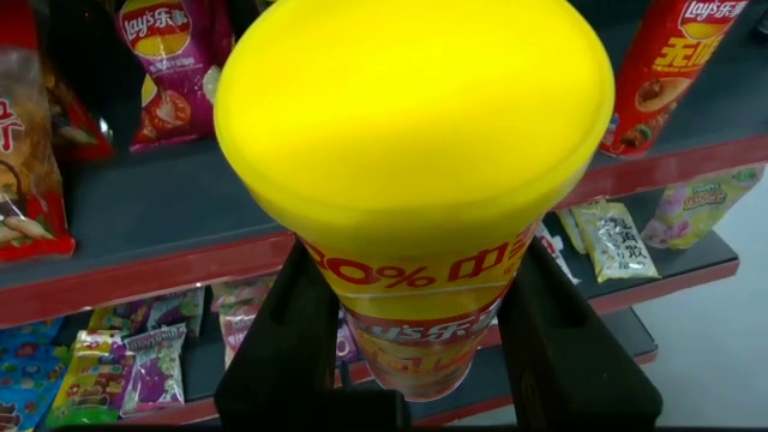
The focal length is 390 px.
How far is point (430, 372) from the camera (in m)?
0.112
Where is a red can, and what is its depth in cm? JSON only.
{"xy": [687, 24], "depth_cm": 34.6}
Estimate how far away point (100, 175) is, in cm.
45.4
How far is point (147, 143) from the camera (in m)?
0.476
